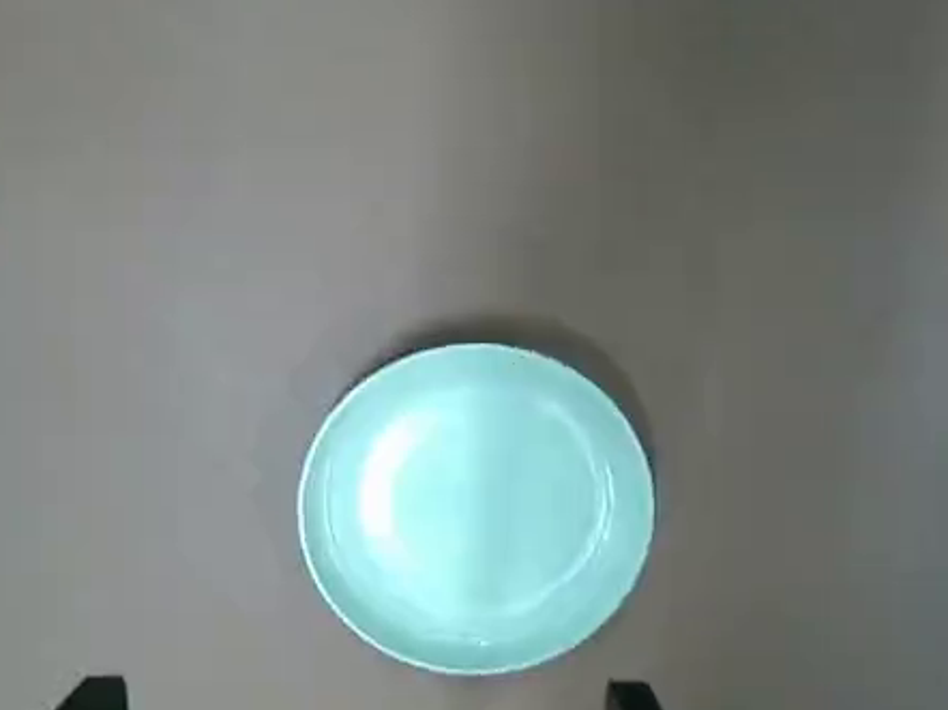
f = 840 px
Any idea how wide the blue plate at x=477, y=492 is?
Roughly 20.1 cm
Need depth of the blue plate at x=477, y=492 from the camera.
Roughly 48.8 cm
